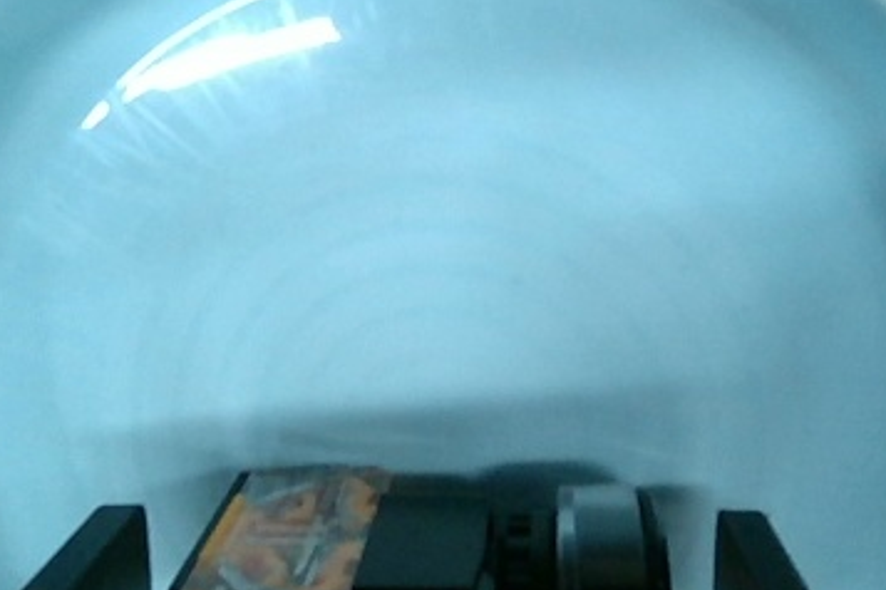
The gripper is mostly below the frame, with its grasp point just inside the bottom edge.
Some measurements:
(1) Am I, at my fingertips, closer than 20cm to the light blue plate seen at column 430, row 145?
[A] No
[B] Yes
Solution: B
